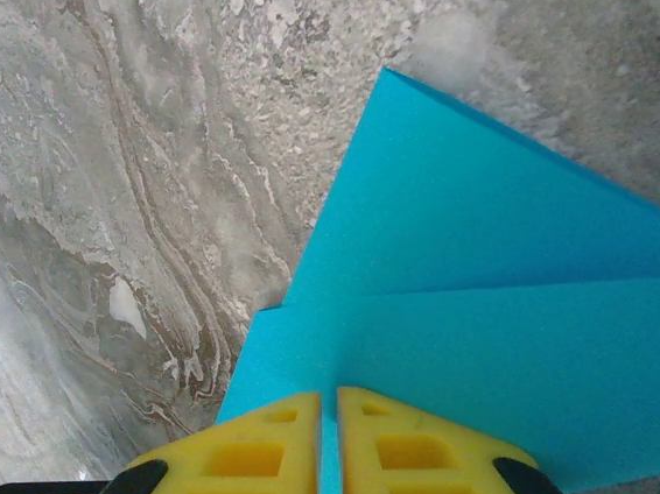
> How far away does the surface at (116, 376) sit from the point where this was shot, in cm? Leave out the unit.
16.6
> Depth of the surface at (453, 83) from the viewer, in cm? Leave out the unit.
7.0
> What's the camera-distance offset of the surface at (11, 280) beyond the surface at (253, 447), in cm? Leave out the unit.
13.9
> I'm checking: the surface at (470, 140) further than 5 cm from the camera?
Yes
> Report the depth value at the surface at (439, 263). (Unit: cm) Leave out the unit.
7.8
